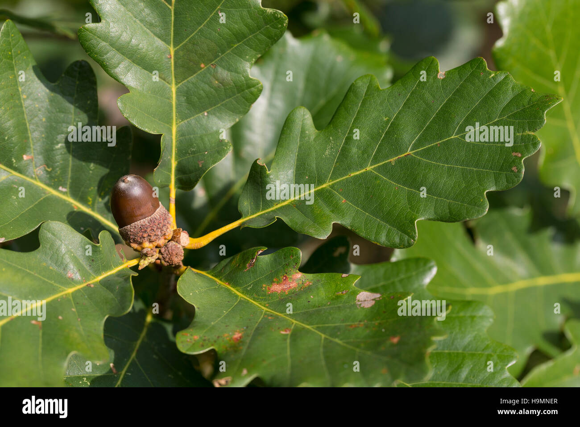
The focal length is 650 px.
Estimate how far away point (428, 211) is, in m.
0.182
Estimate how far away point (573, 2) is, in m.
0.246
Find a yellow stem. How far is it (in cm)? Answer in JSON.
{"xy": [213, 235], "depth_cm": 19.5}
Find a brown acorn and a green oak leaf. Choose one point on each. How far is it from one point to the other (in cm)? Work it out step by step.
Brown acorn: at (139, 214), depth ≈ 17.9 cm
Green oak leaf: at (397, 155), depth ≈ 18.5 cm
Offset across the image ≈ 7.4 cm
Depth offset = 18.5 - 17.9 = 0.6 cm
Straight-line distance = √(offset across the image² + depth offset²) = √(7.4² + 0.6²) = 7.4 cm
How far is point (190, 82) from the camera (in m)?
0.193
